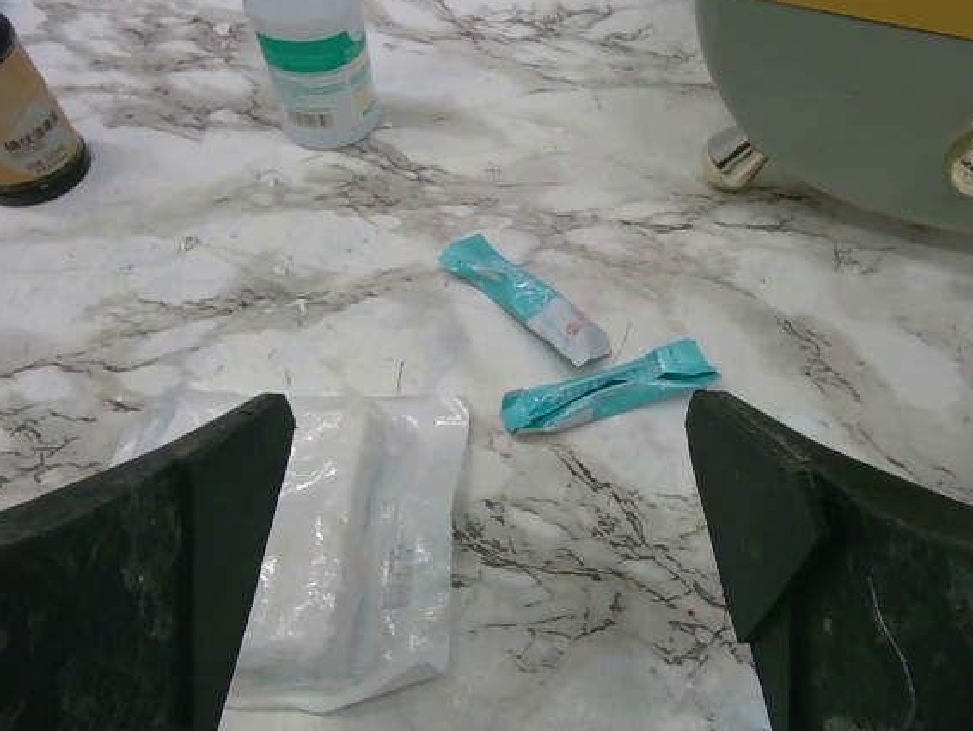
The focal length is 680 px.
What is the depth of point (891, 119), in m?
0.234
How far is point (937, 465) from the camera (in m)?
0.229
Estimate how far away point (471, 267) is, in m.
0.260
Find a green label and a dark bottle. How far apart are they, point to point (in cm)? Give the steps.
Green label: at (312, 55), depth ≈ 26.6 cm
Dark bottle: at (24, 150), depth ≈ 26.2 cm
Offset in the image plane ≈ 11.8 cm
Depth offset = 26.6 − 26.2 = 0.4 cm
Straight-line distance = √(offset in the image plane² + depth offset²) = √(11.8² + 0.4²) = 11.8 cm
